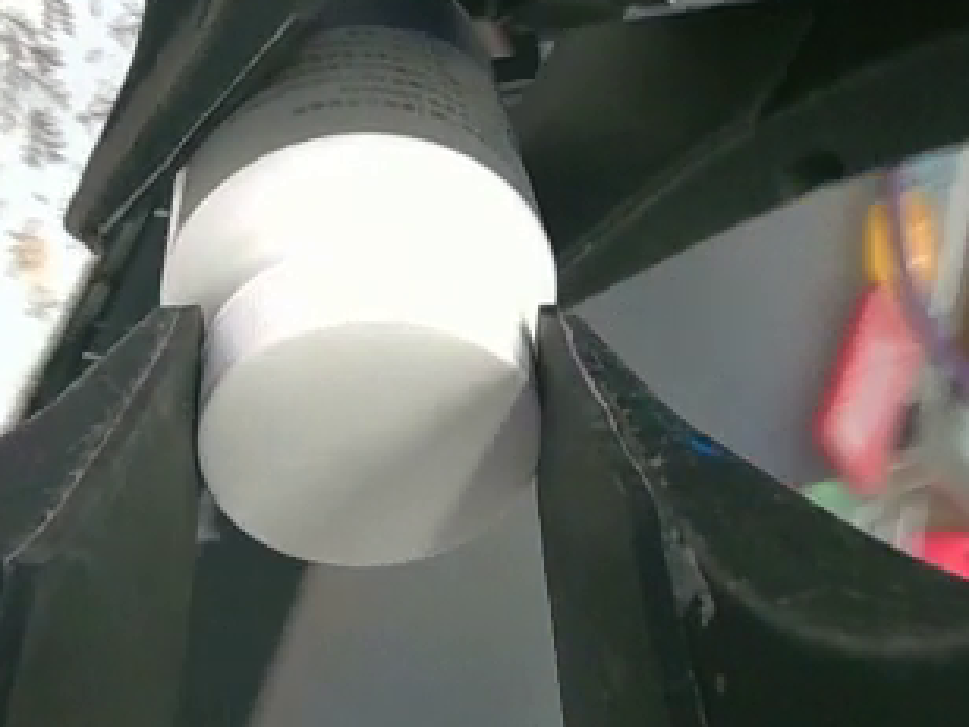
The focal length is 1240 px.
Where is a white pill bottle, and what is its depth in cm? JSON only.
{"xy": [363, 256], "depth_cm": 13.2}
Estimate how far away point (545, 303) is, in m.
0.146
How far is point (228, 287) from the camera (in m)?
0.142
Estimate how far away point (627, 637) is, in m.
0.093
